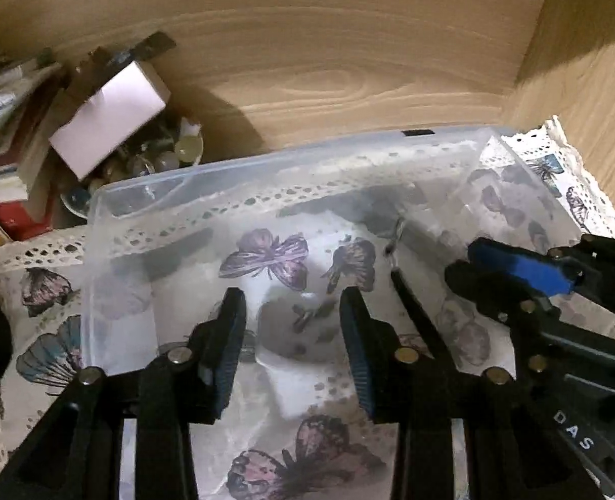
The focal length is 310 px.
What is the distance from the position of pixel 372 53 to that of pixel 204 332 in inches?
10.48

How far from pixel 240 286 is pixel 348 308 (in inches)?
3.57

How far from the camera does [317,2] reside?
0.18 m

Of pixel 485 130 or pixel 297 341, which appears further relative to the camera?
pixel 485 130

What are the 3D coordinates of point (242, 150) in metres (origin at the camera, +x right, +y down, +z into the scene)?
(-0.061, -0.093, 0.275)

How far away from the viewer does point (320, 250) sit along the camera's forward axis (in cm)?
20.5

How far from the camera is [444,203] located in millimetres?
244

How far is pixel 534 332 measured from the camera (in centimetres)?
9.0

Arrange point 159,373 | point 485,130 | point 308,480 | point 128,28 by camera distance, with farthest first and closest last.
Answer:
point 485,130
point 128,28
point 308,480
point 159,373

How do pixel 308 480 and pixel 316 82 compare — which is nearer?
pixel 308 480

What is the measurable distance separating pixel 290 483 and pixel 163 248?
0.511 feet

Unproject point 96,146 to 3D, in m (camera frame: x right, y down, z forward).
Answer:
(-0.121, -0.057, 0.141)

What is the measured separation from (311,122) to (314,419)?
0.25 metres

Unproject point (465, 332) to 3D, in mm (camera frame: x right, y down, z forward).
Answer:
(102, 56, 179)

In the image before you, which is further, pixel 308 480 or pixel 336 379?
pixel 336 379

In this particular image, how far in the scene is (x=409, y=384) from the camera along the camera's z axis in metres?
0.07

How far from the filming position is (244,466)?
0.409ft

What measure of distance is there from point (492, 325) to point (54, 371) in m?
0.28

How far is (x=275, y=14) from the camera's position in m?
0.18

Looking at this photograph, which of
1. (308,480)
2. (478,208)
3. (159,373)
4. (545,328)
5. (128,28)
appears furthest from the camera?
(478,208)

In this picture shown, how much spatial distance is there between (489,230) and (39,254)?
0.33 metres

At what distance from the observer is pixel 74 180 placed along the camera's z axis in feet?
0.50

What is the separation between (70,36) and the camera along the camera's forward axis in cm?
12.9
